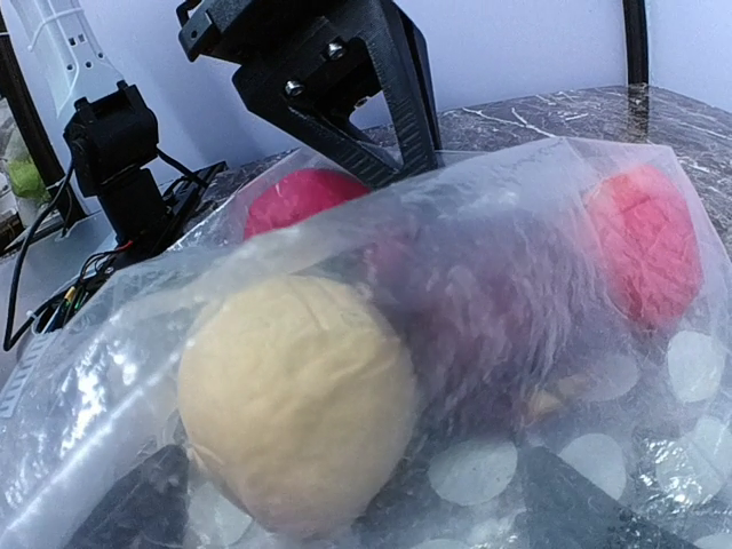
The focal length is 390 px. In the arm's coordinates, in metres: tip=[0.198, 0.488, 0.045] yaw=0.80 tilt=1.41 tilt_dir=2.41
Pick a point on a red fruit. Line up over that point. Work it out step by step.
Red fruit: at (305, 193)
Going straight down, the gripper lands at: (357, 474)
Offset right in the image ~ -0.011 m
Offset up in the image ~ 0.095 m
Image right, in the arm's axes = (cos(yaw), sin(yaw)) = (cos(0.80), sin(0.80)) = (0.697, 0.717)
Image up, in the arm's axes = (-sin(yaw), cos(yaw)) = (-0.717, 0.697)
Move = offset right * image right + offset up * image up = -0.011 * (0.697, 0.717) + 0.095 * (-0.717, 0.697) = (-0.076, 0.058) m
New position = tip + move = (0.198, 0.488) + (-0.076, 0.058) = (0.122, 0.546) m
Length of the move = sqrt((-0.076)**2 + 0.058**2) = 0.096 m
Already lined up (within 0.02 m)? 0.096 >= 0.02, so no
